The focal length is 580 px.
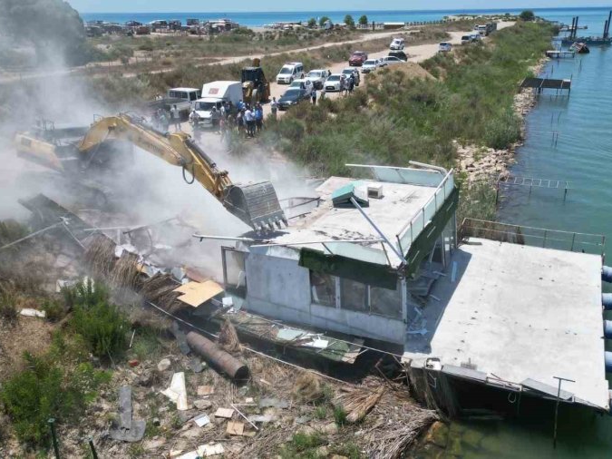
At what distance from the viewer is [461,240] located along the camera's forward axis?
1629cm

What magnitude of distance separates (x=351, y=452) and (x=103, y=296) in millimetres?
6680

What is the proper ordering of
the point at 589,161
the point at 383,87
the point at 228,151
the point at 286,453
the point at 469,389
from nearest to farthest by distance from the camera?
the point at 286,453 < the point at 469,389 < the point at 228,151 < the point at 589,161 < the point at 383,87

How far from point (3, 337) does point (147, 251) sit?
4.13 m

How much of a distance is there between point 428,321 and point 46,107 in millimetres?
26339

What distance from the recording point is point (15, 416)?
1034cm

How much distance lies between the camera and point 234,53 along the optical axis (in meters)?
66.5

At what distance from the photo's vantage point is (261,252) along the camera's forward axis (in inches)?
490

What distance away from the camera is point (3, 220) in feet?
53.9

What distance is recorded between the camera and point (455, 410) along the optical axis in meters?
11.8

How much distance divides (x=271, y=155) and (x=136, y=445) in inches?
715

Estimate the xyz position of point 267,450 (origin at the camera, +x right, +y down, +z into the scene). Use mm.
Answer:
(-699, 3969, 10392)

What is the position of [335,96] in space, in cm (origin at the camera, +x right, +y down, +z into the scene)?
(223, -988, 4291)

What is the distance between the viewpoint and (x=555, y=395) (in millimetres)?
10315

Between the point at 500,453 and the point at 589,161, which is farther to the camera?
the point at 589,161

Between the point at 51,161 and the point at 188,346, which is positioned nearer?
the point at 188,346

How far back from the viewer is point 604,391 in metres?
10.5

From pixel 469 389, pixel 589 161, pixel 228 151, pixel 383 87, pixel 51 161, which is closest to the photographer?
pixel 469 389

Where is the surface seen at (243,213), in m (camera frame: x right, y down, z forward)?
(-1.41, -0.36, 13.06)

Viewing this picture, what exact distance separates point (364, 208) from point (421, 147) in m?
16.8

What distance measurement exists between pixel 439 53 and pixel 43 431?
65.1 m

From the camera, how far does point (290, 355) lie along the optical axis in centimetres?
1238

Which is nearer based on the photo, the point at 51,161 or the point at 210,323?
the point at 210,323
